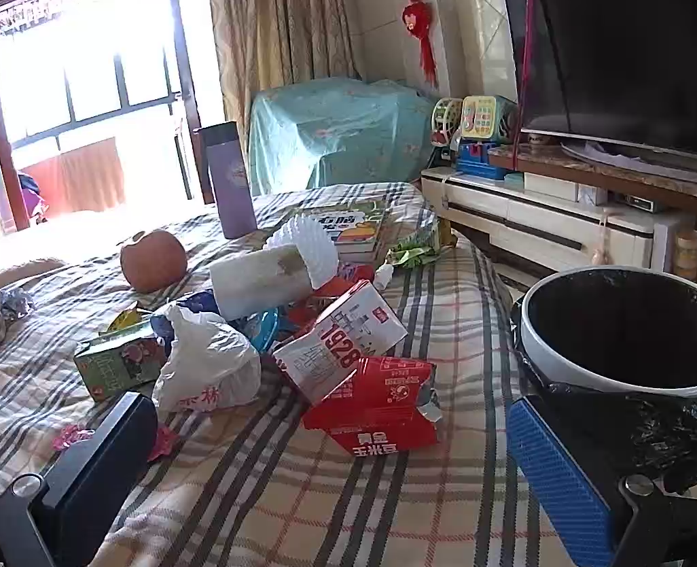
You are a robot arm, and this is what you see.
The additional distance from the camera to pixel 94,166, beyond pixel 486,107, is 1.71 meters.
From the viewpoint of this photo, pixel 433,460 is 0.23 meters away.
The distance from the camera to pixel 78,79 minus the distance to pixel 539,275 comes out to 1.59 meters.
Taking depth into account, pixel 617,204 and pixel 433,460 are 1.28 meters apart.
Measured from the camera, pixel 89,38 is 2.86 meters away.
Pixel 617,204 has a depth from the camera of 1.14 meters.
